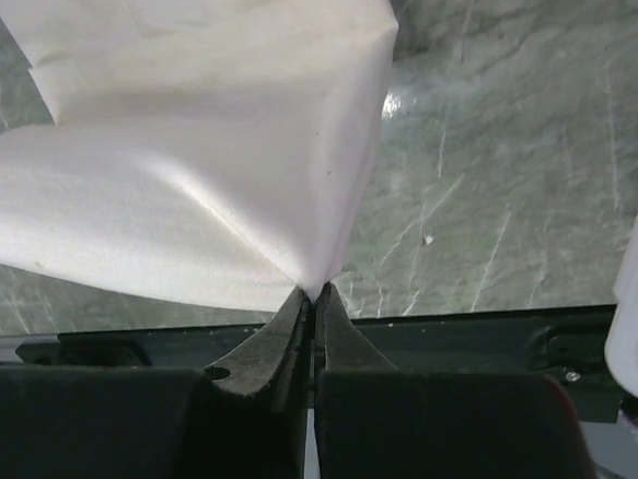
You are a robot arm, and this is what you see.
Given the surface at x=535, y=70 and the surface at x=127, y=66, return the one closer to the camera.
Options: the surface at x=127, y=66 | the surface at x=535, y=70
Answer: the surface at x=535, y=70
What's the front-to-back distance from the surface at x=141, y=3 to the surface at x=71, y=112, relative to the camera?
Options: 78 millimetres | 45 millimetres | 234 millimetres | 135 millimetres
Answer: 45 millimetres
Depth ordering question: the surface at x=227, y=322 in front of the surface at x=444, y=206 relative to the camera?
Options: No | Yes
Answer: No
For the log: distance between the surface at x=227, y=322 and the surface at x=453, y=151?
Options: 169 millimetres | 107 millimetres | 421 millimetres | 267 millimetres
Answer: 267 millimetres
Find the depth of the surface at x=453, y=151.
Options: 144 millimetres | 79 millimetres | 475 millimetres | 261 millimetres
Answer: 261 millimetres
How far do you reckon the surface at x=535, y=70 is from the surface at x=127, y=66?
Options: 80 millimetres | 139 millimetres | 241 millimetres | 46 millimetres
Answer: 241 millimetres
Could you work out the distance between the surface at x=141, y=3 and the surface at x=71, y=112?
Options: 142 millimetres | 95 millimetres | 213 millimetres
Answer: 95 millimetres
